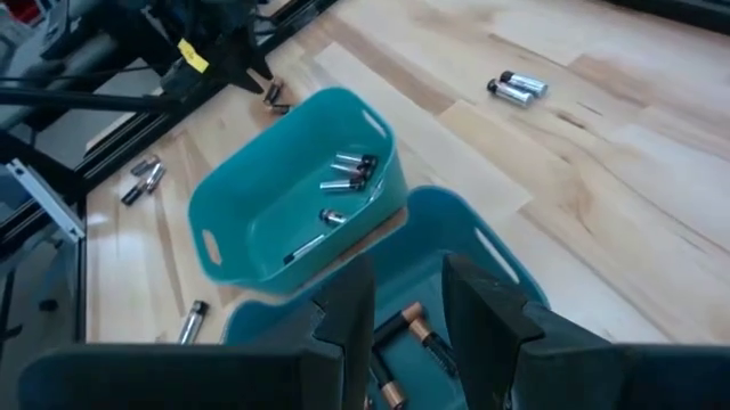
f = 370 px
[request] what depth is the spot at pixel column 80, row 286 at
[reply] around 515 mm
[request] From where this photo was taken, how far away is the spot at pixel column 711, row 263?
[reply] around 247 mm
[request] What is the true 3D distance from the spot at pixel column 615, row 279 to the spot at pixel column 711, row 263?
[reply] around 57 mm
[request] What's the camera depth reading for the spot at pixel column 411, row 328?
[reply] around 291 mm
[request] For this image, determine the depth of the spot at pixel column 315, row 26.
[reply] around 645 mm
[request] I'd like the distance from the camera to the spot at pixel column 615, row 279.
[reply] around 265 mm
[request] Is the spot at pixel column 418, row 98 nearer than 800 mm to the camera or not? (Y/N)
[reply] Y
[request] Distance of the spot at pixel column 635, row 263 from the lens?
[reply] around 265 mm
